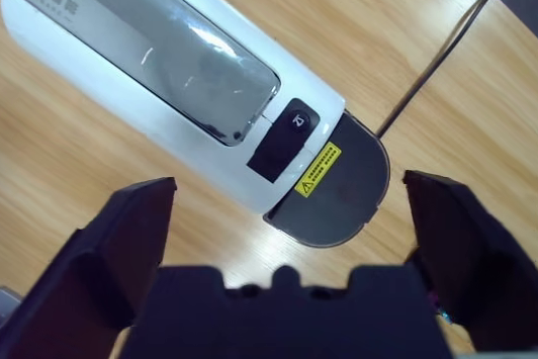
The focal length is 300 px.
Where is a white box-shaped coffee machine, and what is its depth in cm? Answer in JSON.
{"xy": [154, 69], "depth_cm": 16.2}
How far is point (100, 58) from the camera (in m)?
0.16
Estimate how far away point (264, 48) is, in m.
0.17
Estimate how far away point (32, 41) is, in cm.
16.8
